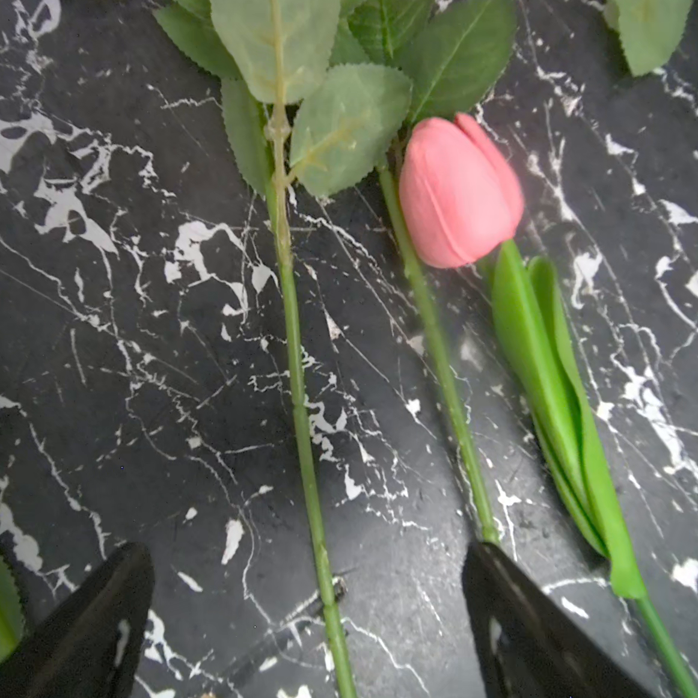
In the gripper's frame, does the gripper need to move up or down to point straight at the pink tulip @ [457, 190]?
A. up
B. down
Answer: A.
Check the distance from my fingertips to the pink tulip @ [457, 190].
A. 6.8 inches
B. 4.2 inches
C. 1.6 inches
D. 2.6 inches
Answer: B.
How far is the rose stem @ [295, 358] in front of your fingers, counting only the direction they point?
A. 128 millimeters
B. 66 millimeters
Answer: B.
